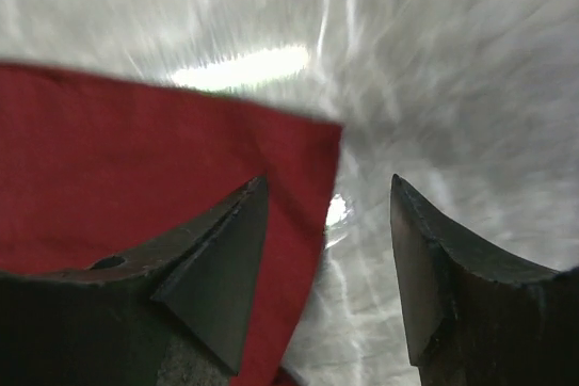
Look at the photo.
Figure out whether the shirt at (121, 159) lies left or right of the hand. Left
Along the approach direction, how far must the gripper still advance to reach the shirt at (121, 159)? 3.4 cm
